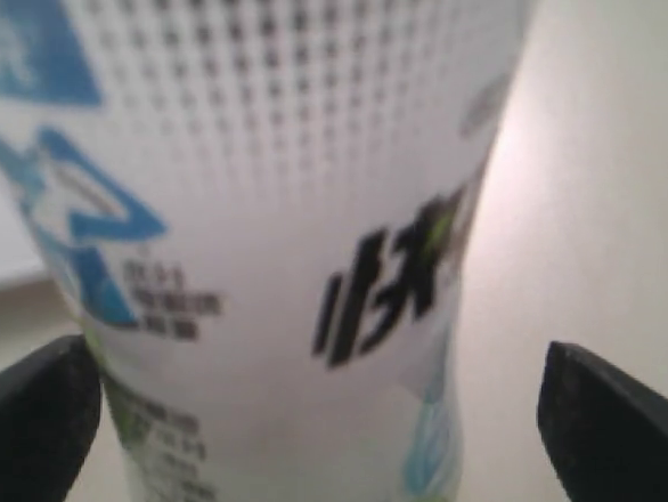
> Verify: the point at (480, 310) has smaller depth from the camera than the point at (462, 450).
No
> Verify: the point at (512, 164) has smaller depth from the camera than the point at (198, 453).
No
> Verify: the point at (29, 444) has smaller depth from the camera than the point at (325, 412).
No
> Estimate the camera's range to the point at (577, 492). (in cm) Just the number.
10.9
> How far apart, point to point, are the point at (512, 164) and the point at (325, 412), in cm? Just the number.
18.4
